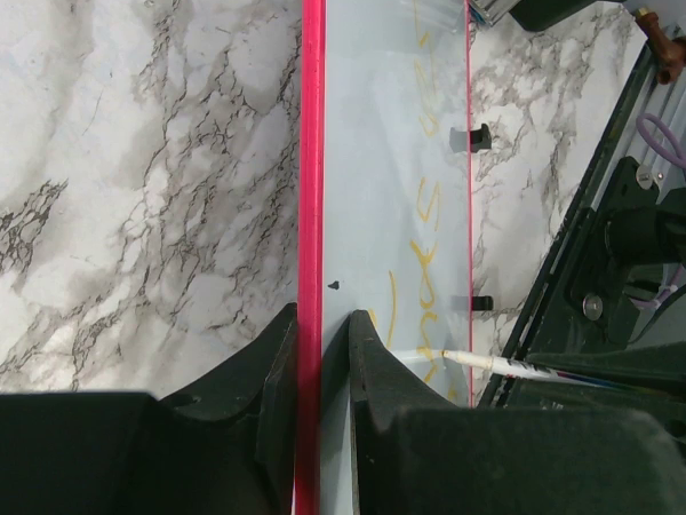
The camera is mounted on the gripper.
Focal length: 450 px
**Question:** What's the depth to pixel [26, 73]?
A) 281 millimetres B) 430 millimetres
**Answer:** A

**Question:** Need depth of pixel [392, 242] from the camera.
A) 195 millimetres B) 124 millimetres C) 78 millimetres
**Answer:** A

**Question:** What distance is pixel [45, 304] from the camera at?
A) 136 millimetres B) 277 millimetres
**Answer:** B

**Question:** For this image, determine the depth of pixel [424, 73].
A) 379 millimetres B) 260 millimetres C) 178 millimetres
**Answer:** B

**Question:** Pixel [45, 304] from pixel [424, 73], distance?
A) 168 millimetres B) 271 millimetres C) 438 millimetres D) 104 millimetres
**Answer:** B

